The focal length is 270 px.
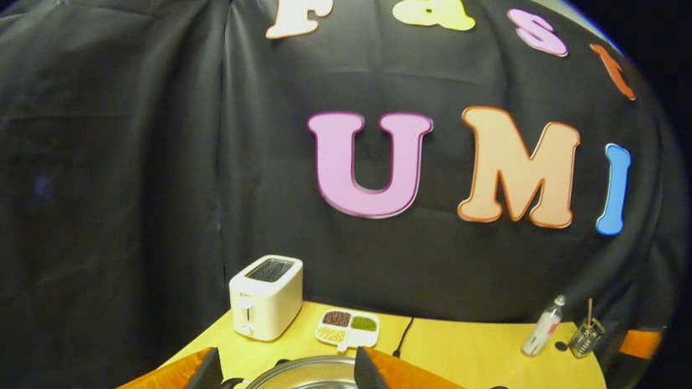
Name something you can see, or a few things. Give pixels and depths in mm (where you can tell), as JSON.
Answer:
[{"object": "white toaster", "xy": [264, 295], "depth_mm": 520}, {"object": "black cable", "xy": [405, 337]}, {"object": "steel pot", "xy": [296, 366], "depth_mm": 314}]

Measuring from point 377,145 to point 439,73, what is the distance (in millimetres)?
300

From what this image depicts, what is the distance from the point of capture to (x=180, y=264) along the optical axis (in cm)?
69.7

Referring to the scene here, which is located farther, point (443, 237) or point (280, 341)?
point (443, 237)

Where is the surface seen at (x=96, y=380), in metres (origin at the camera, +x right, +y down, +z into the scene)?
(-0.637, 0.545, 0.297)

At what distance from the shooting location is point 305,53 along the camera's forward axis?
747 millimetres

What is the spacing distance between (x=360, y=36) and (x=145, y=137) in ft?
2.285

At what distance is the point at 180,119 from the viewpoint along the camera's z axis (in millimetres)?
685

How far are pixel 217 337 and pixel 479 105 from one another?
93.1 centimetres

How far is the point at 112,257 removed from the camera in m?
0.457

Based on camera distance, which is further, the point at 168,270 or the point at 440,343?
the point at 168,270

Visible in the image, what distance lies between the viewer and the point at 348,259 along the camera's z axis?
30.14 inches

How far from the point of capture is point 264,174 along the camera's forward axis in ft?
2.703

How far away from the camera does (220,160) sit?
84.9 cm

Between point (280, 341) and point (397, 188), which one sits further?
point (397, 188)

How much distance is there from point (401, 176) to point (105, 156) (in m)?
0.748

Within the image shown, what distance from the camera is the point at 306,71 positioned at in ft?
2.468

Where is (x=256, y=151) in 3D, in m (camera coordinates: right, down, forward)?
(-0.281, -0.164, 0.826)
